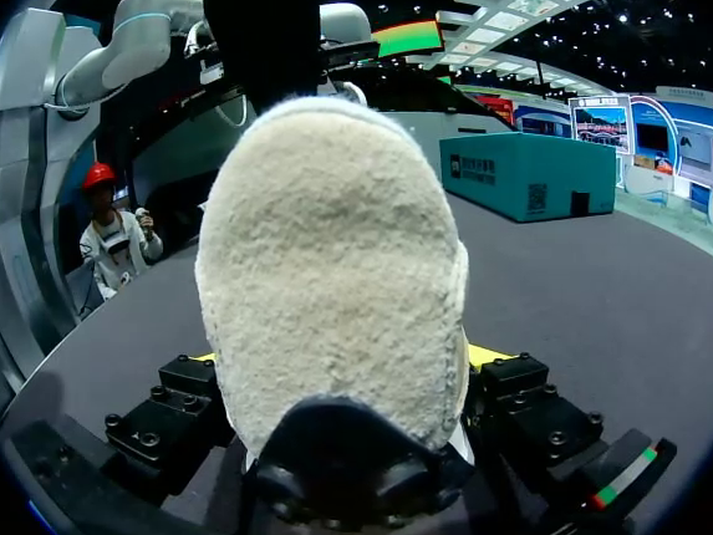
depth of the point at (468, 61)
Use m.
roughly 4.5 m
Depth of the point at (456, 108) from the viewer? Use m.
roughly 2.2 m
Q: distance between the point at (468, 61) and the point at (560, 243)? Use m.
roughly 6.9 m
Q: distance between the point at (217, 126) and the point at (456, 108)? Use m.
roughly 2.5 m
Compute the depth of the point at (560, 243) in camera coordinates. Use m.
roughly 0.3 m
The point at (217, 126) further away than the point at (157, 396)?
yes
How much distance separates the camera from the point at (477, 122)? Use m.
roughly 2.2 m
